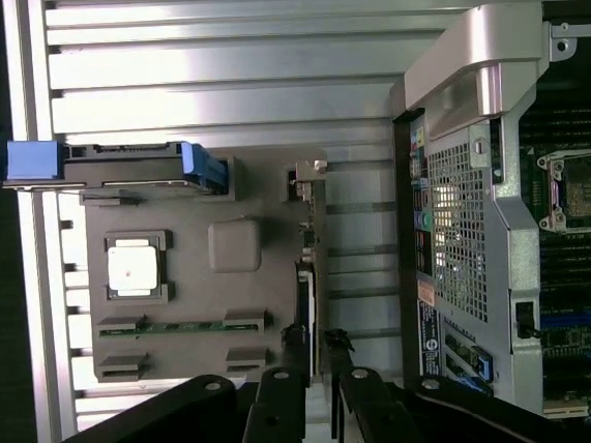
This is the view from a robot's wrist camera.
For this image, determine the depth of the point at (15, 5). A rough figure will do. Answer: 37 cm, roughly.
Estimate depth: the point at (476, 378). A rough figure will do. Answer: Estimated at 26 cm.
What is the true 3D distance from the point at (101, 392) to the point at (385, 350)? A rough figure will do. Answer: It comes to 27 cm.
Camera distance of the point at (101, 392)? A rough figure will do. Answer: That's 38 cm.
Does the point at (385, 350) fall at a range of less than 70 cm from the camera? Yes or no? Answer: Yes
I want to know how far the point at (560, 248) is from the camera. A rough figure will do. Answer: It's roughly 37 cm from the lens.
